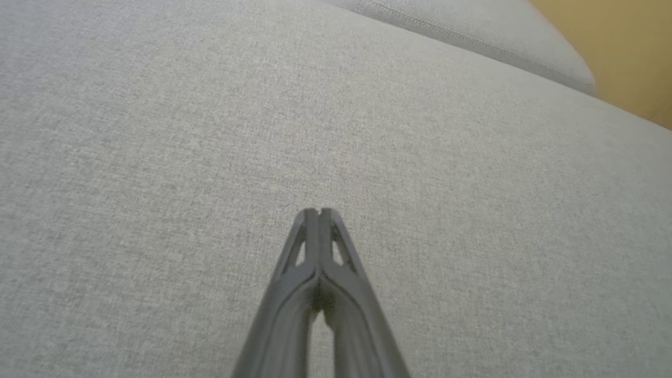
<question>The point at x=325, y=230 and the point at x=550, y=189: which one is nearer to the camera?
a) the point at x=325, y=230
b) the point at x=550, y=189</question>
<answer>a)</answer>
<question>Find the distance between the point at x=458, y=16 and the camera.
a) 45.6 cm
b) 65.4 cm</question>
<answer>b)</answer>
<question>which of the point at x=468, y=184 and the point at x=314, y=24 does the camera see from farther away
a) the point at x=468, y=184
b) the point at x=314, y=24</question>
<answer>b)</answer>
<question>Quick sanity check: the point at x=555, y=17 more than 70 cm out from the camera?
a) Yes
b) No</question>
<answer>a)</answer>
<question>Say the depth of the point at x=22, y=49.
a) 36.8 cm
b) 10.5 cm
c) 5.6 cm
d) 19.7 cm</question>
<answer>d)</answer>
